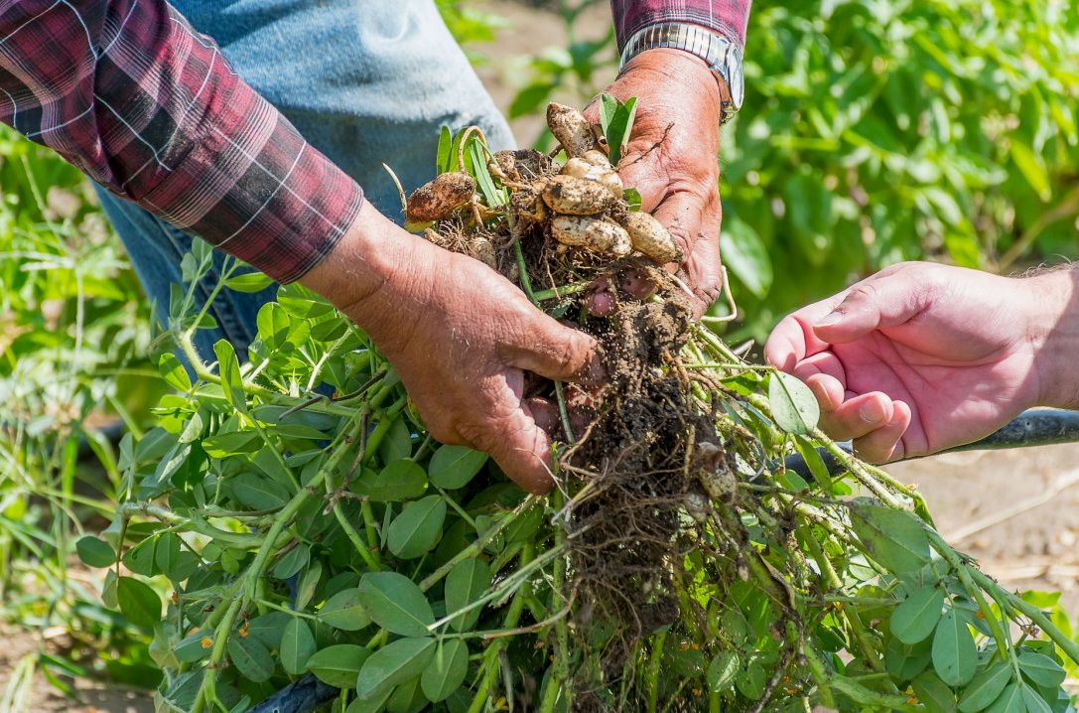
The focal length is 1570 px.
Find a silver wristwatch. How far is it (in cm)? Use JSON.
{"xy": [701, 49], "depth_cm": 103.0}
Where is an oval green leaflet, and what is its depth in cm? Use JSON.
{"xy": [395, 603], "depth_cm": 79.2}
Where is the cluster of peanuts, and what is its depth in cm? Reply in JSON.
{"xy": [557, 195], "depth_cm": 81.7}
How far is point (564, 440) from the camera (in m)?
0.829
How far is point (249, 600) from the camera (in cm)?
82.5
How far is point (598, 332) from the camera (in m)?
0.846
